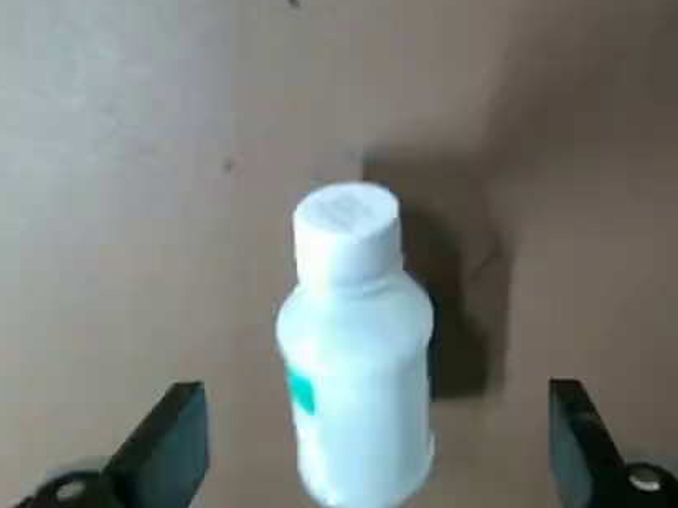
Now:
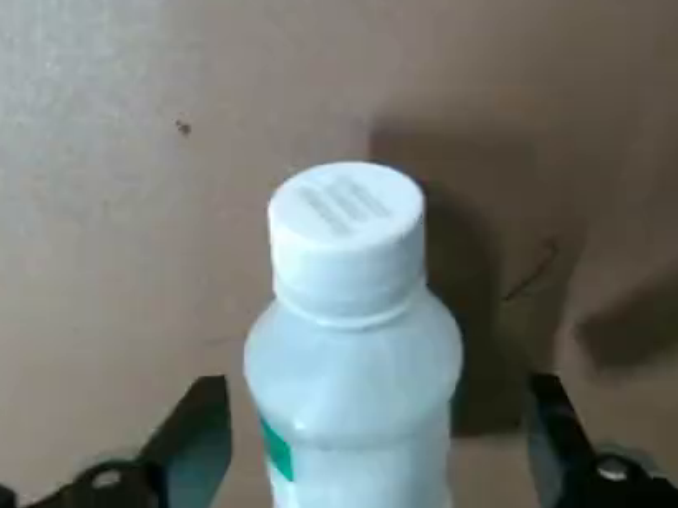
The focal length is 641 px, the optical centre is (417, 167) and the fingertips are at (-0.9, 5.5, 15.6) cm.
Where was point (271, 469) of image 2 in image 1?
[296, 410]
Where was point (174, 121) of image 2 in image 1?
[220, 161]
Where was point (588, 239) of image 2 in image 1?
[522, 235]
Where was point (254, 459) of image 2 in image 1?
[283, 407]
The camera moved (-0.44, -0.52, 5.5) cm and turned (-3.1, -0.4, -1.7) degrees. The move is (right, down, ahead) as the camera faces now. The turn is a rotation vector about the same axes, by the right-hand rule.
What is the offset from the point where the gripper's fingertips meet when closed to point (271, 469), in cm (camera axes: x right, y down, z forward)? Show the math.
In image 1: (296, 410)
Lens distortion: small
Corrected for the turn = (296, 410) rotated by (3.1, 0.4, 1.7) degrees = (296, 367)
Shift in y = 367 − 469 = -102 px
Pixels from centre = 367 − 167 = 200 px
Depth = (focal length × move down − pixels from centre × move ahead) ÷ shift = (641 × (-0.52) − 200 × 5.5) ÷ (-102) = (-333.32 − 1100) ÷ (-102) = -1433.32 ÷ (-102) = 14.1 cm
Right of the camera = (x − centre x) × depth ÷ focal length = (271 − 417) × 14.1 ÷ 641 = -3.2 cm
Down from the camera = (y − centre y) × depth ÷ focal length = (469 − 167) × 14.1 ÷ 641 = 6.6 cm
From the fingertips = (right, down, depth) − fingertips = (-3.2, 6.6, 14.1) − (-0.9, 5.5, 15.6) = (-2.3, 1.1, -1.5) cm
Between the fingers? maybe
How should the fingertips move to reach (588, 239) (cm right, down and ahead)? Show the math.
In image 1: (522, 235)
Lens distortion: small
Corrected for the turn = (522, 235) rotated by (3.1, 0.4, 1.7) degrees = (525, 203)
Shift in x = 525 − 588 = -63 px
Pixels from centre = 525 − 417 = 108 px
Depth = (focal length × move right − pixels from centre × move ahead) ÷ shift = (641 × (-0.44) − 108 × 5.5) ÷ (-63) = (-282.04 − 594) ÷ (-63) = -876.04 ÷ (-63) = 13.9 cm
Right of the camera = (x − centre x) × depth ÷ focal length = (588 − 417) × 13.9 ÷ 641 = 3.7 cm
Down from the camera = (y − centre y) × depth ÷ focal length = (239 − 167) × 13.9 ÷ 641 = 1.6 cm
From the fingertips = (right, down, depth) − fingertips = (3.7, 1.6, 13.9) − (-0.9, 5.5, 15.6) = (4.6, -3.9, -1.7) cm
Between the fingers? no
